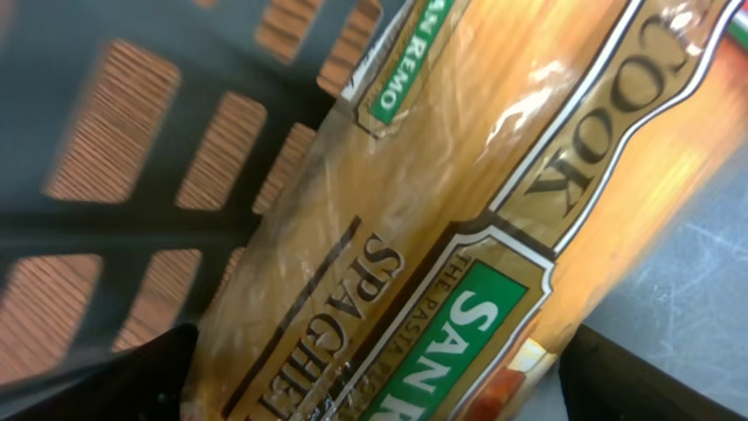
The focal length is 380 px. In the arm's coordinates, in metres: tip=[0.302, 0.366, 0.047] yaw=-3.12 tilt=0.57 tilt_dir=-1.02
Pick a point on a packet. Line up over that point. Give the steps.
Packet: pixel (386, 317)
Where the gripper would land: (371, 345)
Error right in the picture ≈ 0.010 m
Error up in the picture ≈ 0.014 m
Picture right, in the arm's axes = (cos(yaw), sin(yaw)) = (cos(-3.12), sin(-3.12)) = (-1.000, -0.022)
Picture up, in the arm's axes = (-sin(yaw), cos(yaw)) = (0.022, -1.000)
Move = error right × picture right + error up × picture up = 0.010 × (-1.000, -0.022) + 0.014 × (0.022, -1.000) = (-0.010, -0.014) m
Target = tip + move = (0.302, 0.366) + (-0.010, -0.014) = (0.292, 0.352) m
Distance to move = √((-0.010)² + (-0.014)²) = 0.017 m
Lined up before moving (within 0.02 m)? 0.017 < 0.02, so yes
